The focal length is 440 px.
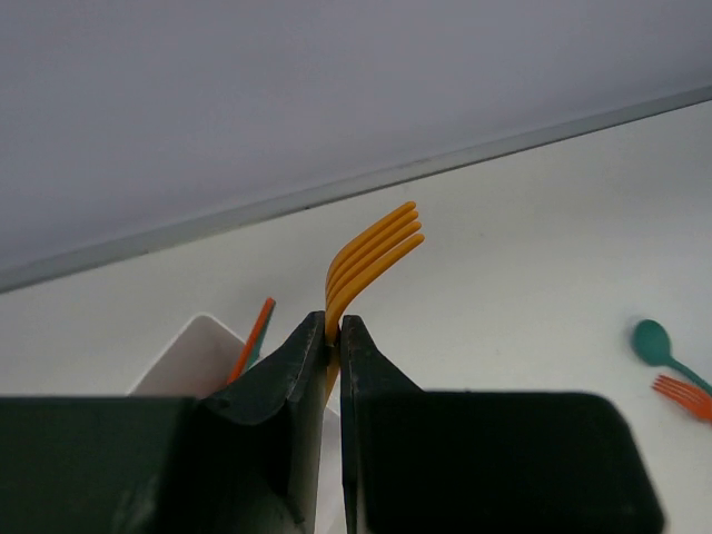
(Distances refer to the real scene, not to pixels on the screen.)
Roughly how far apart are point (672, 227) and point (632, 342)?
15.8 centimetres

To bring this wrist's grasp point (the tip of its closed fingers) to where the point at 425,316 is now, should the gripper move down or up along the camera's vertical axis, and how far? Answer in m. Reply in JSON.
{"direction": "down", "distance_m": 0.025}

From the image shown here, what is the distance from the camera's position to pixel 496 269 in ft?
1.483

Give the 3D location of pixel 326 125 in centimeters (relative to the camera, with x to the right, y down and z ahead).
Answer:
(-2.5, -14.8, 43.3)

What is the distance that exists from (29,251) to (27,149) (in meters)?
0.149

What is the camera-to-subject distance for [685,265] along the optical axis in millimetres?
455

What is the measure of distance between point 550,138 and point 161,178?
1.485 feet

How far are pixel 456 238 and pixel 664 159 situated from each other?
11.29 inches

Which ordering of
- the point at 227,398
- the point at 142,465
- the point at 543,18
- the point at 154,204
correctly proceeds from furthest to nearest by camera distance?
the point at 154,204 > the point at 543,18 > the point at 227,398 > the point at 142,465

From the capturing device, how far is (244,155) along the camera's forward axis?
433 millimetres

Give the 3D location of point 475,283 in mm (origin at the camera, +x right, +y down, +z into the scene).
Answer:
(127, 10, 445)

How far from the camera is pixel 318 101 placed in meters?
0.405

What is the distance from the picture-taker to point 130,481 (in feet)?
0.108

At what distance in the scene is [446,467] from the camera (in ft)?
0.101

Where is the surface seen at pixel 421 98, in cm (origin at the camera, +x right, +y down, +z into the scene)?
(7.1, -17.9, 44.2)

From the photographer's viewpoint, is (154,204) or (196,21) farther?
(154,204)

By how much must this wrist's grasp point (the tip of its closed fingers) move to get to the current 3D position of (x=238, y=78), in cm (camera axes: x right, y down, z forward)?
(-8.8, -17.9, 20.8)

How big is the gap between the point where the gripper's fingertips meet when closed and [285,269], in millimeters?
309

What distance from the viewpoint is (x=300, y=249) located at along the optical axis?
461mm

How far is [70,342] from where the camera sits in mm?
417

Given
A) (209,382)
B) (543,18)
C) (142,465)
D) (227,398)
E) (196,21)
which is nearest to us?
(142,465)

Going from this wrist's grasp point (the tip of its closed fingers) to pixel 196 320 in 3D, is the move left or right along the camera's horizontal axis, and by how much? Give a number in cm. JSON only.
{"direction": "left", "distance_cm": 9.7}

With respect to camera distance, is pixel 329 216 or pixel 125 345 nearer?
pixel 125 345

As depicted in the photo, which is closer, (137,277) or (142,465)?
(142,465)

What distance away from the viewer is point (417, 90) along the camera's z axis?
43.2 cm

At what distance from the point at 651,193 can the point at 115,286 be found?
0.600 meters

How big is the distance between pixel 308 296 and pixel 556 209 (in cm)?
29.3
